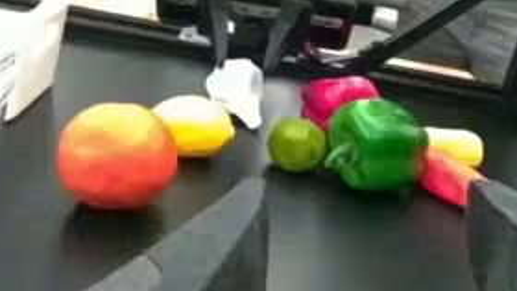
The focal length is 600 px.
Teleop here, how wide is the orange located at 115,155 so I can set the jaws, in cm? 7.3 centimetres
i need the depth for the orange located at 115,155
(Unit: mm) 370 millimetres
